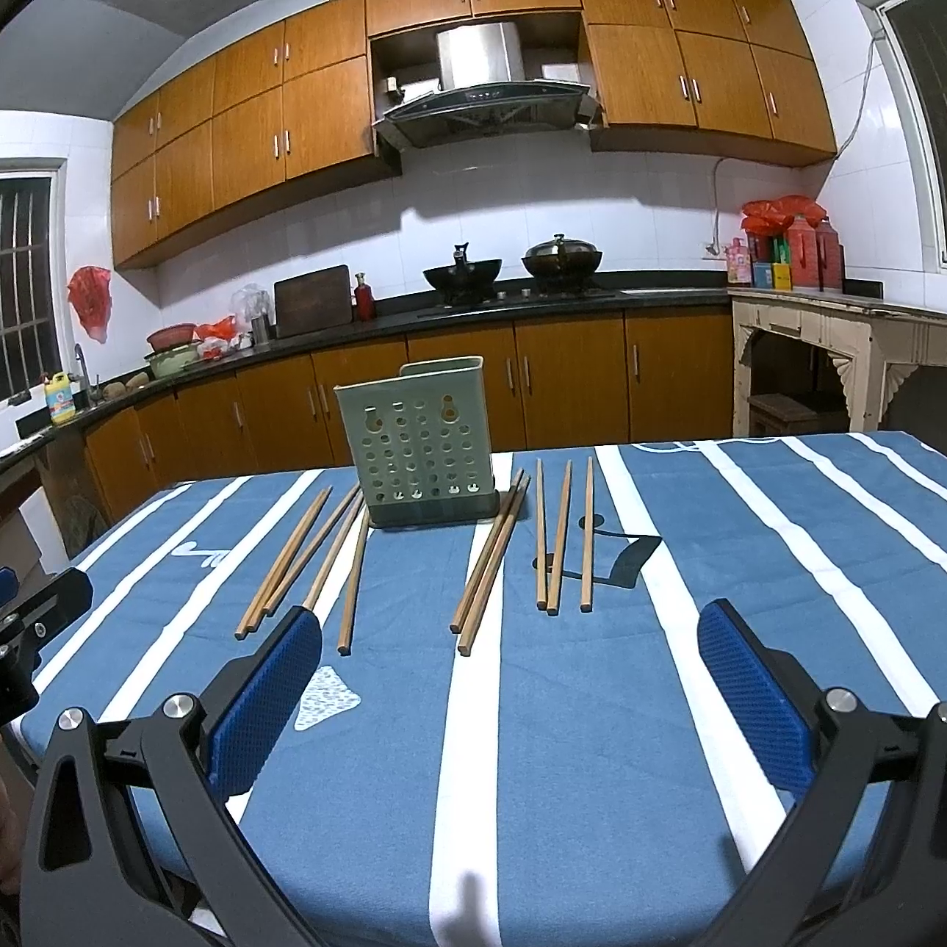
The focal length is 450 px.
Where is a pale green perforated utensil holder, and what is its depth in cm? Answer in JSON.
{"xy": [419, 439], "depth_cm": 39.9}
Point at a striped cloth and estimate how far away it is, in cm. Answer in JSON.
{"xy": [566, 787], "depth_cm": 17.5}
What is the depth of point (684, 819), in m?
0.15
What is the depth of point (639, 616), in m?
0.28
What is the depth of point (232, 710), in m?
0.07
